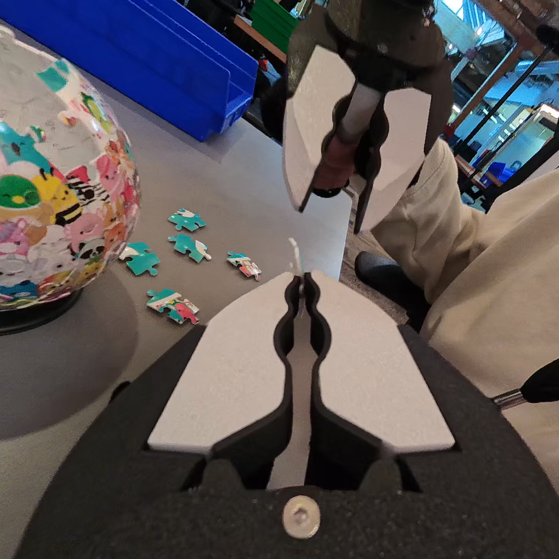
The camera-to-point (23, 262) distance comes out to 0.132 metres.
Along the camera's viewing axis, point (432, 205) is 0.304 metres out.
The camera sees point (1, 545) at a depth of 0.126 metres.
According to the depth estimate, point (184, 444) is 0.063 metres from the camera.
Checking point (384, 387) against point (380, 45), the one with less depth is point (384, 387).
